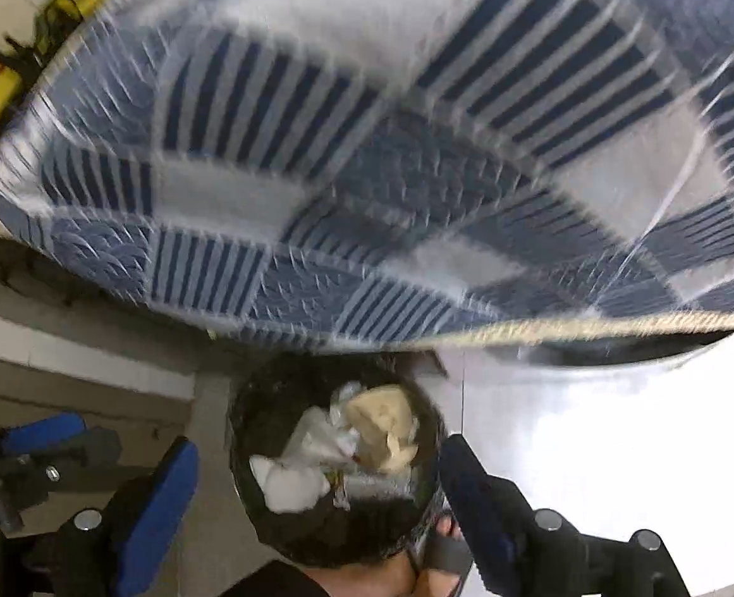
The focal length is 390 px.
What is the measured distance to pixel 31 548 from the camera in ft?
0.159

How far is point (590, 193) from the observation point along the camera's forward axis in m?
0.150

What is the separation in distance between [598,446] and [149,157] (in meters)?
0.954

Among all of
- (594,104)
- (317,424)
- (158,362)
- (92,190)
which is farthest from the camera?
(158,362)

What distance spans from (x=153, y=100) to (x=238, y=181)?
0.196ft

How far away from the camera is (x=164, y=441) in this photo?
0.928m

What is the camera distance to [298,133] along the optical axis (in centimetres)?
14.1

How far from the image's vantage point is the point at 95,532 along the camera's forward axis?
0.059 m

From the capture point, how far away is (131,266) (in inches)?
8.79

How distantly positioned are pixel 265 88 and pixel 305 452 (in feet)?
1.375

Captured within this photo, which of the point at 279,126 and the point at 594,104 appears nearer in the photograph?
the point at 594,104

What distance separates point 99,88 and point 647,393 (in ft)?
3.427

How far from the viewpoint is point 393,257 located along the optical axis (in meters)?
0.246

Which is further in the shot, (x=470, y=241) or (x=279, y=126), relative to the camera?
(x=470, y=241)

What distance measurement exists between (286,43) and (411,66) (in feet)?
0.130

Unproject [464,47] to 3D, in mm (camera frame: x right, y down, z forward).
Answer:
(32, -77, 99)

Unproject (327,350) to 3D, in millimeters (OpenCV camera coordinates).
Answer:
(-34, 44, 332)

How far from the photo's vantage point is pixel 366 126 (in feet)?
0.445

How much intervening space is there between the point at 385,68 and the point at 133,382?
99.1 centimetres

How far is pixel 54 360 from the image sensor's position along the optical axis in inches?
24.57

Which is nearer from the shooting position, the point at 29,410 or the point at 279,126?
the point at 279,126

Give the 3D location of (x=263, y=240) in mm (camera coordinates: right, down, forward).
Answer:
(-63, -37, 235)

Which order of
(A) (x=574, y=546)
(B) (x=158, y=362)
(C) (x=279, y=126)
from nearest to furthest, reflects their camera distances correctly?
(A) (x=574, y=546) < (C) (x=279, y=126) < (B) (x=158, y=362)
